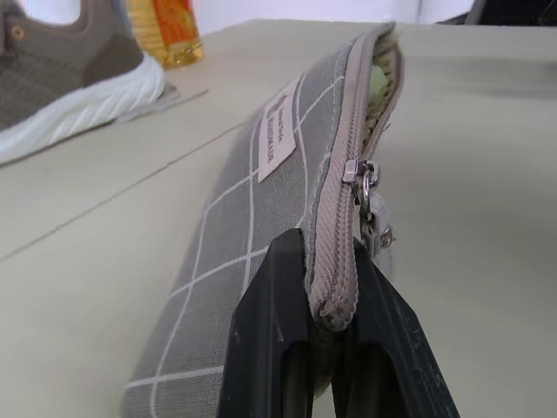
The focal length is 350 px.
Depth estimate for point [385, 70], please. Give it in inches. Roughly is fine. approximately 5 in
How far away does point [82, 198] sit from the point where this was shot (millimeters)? approximately 254 mm
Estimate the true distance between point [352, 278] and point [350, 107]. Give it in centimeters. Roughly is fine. approximately 6 cm
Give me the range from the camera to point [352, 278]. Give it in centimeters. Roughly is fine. approximately 6 cm
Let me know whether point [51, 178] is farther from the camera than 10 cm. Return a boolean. true
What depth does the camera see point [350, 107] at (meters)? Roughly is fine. approximately 0.10 m
